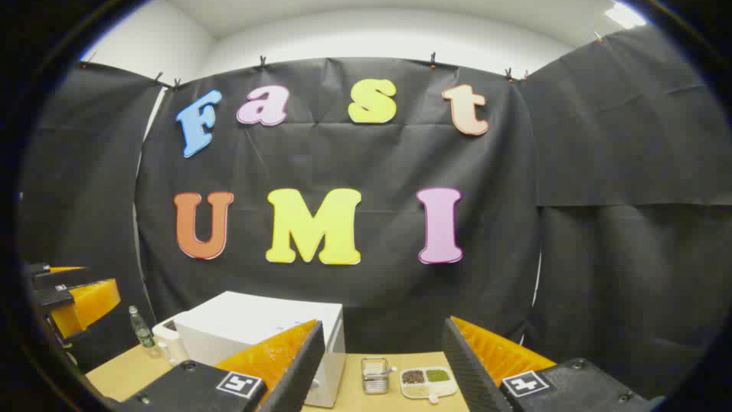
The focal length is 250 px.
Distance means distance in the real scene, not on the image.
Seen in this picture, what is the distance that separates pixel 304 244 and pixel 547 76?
132.8 cm

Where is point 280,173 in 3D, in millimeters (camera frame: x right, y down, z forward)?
(-336, -150, 922)

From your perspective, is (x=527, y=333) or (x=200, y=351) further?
(x=527, y=333)

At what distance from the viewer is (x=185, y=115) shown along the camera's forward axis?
33.65 inches

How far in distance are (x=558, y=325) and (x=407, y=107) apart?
118.2cm

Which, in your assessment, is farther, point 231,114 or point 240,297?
point 231,114

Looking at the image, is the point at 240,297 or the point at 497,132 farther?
the point at 497,132

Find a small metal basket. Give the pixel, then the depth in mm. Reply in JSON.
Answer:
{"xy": [374, 374], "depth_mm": 530}

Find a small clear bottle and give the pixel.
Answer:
(141, 328)

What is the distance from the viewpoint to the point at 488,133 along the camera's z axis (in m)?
0.90

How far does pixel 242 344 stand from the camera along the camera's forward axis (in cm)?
40.6

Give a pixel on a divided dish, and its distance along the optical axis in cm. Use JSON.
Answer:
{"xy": [428, 383], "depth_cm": 50.8}

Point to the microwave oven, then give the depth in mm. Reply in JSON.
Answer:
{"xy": [266, 331], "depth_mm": 471}

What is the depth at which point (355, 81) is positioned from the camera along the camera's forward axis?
956 millimetres

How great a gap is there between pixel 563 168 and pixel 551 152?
4.14 inches

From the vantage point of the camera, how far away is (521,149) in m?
0.88

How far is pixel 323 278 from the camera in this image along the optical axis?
2.862ft

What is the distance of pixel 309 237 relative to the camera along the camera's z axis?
89.5 cm

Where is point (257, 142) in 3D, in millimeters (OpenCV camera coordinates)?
(-453, -308, 932)

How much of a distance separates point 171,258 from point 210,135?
62.9 centimetres

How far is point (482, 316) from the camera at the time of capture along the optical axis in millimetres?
821
